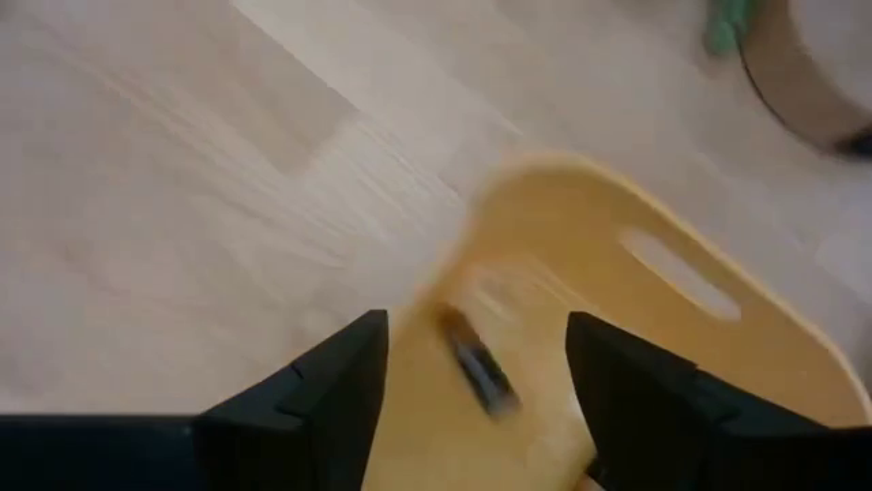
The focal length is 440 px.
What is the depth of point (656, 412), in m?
0.070
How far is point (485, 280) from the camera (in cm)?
20.5
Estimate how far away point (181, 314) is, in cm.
19.2
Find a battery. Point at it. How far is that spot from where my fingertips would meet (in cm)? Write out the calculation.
Where the fingertips would meet: at (481, 323), depth ≈ 10.9 cm
Battery: at (477, 368), depth ≈ 19.7 cm
Forward = object depth - fingertip depth = 19.7 - 10.9 = 8.8 cm
Right of the fingertips ≈ 0.7 cm
Down from the fingertips ≈ 3.6 cm
Straight-line distance = √(forward² + right² + down²) = √(8.8² + 0.7² + 3.6²) = 9.5 cm
